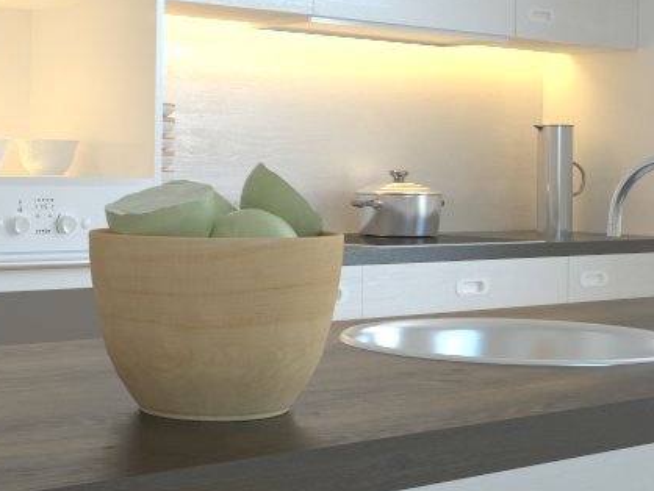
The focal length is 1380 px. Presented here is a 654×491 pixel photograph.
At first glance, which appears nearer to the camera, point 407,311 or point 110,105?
point 110,105

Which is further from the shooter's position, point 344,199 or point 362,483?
point 344,199

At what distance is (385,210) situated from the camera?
4.03 metres

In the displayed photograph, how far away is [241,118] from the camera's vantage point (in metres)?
3.94

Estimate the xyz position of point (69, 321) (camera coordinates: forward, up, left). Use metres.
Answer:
(2.94, -0.16, 0.55)

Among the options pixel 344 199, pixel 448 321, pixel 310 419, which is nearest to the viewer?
pixel 310 419

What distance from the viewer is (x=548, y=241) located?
401 centimetres

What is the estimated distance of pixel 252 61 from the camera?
3.96m

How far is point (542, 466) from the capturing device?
1136 millimetres

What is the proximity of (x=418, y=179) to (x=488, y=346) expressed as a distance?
8.69 feet

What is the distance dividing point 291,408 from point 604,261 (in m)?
3.11

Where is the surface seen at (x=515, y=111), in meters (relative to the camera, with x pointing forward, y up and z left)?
(4.72, 0.46, -0.64)

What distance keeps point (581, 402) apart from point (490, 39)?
2.99 meters

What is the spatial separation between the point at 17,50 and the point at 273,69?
84 centimetres

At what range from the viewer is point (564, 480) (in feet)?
3.79

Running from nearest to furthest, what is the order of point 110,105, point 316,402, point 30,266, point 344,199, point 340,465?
1. point 340,465
2. point 316,402
3. point 30,266
4. point 110,105
5. point 344,199

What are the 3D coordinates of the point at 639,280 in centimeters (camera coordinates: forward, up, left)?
(423, -10, -93)

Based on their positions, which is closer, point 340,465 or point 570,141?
point 340,465

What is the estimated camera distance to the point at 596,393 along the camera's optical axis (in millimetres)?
1244

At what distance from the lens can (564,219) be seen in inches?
178

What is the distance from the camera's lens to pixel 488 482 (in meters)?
1.09

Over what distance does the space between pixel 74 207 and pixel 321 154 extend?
1339mm

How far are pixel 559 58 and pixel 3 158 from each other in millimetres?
2299
